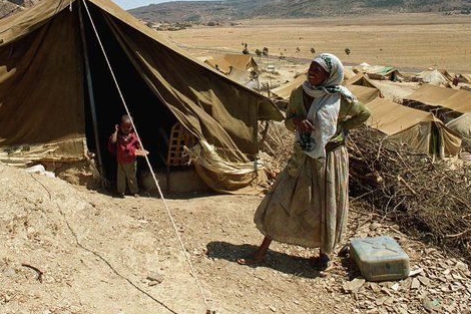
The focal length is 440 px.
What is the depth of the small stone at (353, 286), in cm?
424.6
